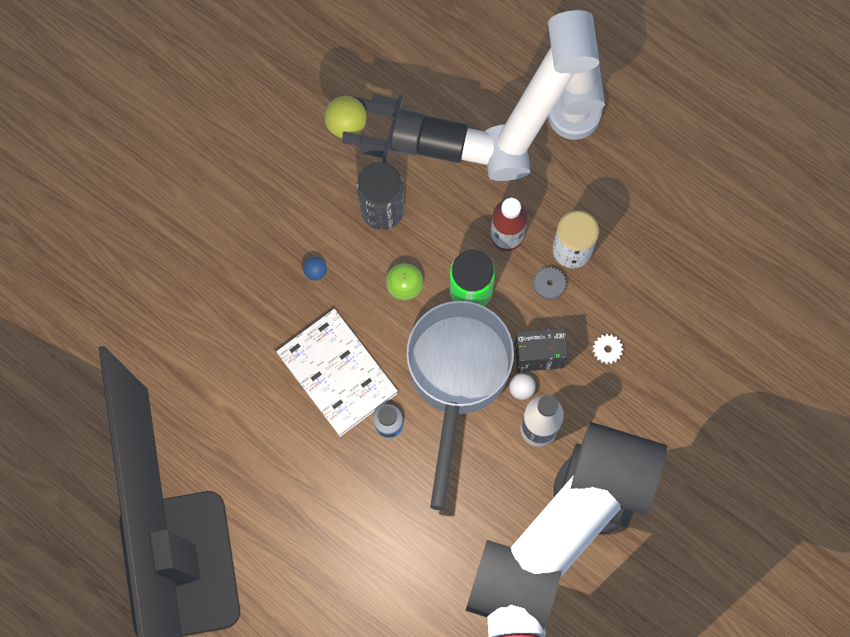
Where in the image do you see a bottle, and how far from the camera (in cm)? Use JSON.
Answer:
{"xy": [542, 420], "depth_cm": 244.1}

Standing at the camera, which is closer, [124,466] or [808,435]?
[124,466]

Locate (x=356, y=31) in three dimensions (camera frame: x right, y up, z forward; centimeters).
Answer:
(-11.8, 49.4, 277.0)

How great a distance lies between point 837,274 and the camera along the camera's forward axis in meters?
2.668

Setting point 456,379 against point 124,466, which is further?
point 456,379

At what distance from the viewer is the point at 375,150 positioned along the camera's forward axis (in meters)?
2.601

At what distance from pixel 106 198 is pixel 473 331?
0.658 m

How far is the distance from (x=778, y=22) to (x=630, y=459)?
961 millimetres

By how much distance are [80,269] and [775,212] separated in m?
1.164

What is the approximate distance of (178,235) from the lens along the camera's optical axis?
8.836 feet

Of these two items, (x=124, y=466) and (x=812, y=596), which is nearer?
(x=124, y=466)

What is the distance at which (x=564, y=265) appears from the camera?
2660mm

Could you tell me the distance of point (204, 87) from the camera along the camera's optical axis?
275.1 cm

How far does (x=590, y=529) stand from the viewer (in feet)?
7.271

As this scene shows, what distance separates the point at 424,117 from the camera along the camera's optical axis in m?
2.610

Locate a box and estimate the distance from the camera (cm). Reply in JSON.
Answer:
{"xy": [540, 350], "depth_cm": 254.8}

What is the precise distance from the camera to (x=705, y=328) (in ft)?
8.693

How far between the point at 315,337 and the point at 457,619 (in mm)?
509

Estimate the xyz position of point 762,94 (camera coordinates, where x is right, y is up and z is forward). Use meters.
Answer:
(0.574, 0.382, 2.738)
